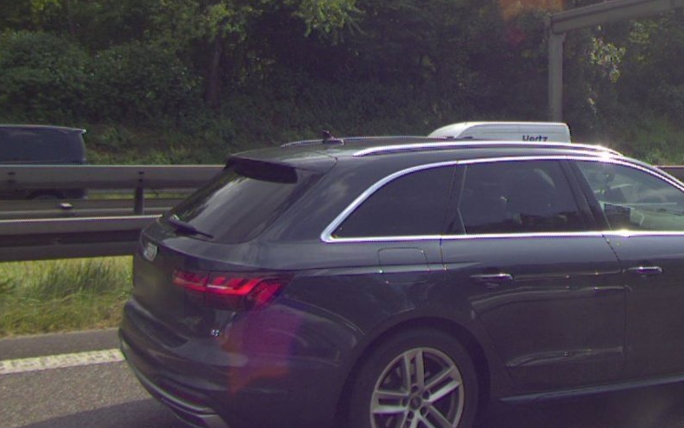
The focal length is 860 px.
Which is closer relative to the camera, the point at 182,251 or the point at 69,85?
the point at 182,251

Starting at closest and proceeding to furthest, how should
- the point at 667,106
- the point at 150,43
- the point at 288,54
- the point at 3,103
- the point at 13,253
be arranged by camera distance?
the point at 13,253 < the point at 3,103 < the point at 150,43 < the point at 288,54 < the point at 667,106

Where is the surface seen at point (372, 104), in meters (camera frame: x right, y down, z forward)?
(1.40, -4.73, 38.28)

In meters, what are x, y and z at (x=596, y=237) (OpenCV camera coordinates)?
(1.25, 0.11, 4.11)

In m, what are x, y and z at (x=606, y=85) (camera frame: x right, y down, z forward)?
(14.26, -6.62, 44.59)

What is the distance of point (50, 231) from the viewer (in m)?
3.34

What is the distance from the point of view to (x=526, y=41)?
142 feet

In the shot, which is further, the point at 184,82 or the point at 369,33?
the point at 369,33

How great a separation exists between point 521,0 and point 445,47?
442cm

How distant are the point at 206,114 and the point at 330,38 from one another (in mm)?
5744

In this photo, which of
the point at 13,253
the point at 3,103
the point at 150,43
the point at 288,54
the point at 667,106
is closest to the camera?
the point at 13,253

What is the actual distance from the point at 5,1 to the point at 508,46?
24370mm

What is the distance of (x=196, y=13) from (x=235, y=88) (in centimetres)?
706

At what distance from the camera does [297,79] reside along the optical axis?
3819 cm

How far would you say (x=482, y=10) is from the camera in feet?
131

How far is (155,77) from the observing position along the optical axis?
33210mm

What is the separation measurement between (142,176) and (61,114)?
3048 centimetres

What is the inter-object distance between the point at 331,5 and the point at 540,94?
13.1 metres

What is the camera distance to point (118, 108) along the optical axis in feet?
110

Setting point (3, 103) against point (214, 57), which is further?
point (214, 57)

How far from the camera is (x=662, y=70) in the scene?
4852 centimetres

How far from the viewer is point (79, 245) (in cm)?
323

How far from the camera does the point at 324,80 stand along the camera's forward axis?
3808 centimetres
